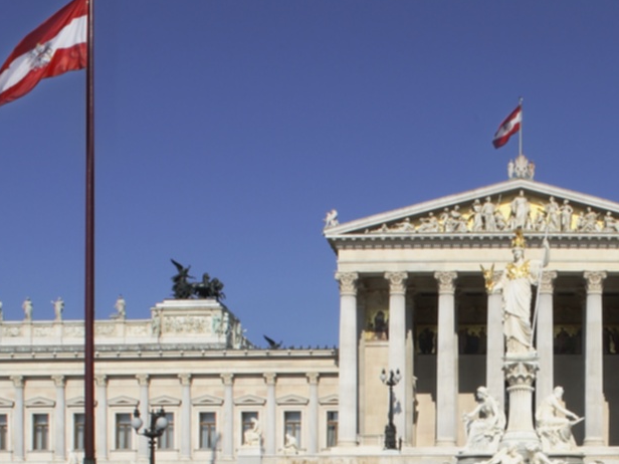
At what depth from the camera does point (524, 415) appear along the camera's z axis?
4151 cm

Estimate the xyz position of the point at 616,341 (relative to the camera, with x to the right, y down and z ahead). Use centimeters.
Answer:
(1562, 563, 7624)

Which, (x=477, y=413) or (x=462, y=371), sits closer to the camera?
(x=477, y=413)

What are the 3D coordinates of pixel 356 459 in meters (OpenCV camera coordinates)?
(1.77, 8.51, 56.94)

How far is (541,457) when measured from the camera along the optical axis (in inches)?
1581

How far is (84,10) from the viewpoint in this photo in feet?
132

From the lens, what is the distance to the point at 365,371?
7469cm

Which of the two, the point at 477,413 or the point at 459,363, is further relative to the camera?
the point at 459,363

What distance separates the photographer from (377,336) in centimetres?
7513

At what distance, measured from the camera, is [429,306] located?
7779 centimetres

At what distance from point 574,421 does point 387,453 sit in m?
15.5

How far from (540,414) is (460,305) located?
3333 centimetres

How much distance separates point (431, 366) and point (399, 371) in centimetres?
844

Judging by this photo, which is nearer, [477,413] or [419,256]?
[477,413]

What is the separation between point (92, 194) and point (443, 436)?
32.0 m

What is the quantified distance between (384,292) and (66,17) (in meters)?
37.4

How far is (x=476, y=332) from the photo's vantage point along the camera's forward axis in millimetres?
77059

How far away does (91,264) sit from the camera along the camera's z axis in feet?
130

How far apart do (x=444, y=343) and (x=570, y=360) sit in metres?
9.36

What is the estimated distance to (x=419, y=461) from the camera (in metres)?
57.3

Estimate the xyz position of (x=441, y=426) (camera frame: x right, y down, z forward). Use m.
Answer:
(6.01, 8.86, 68.90)
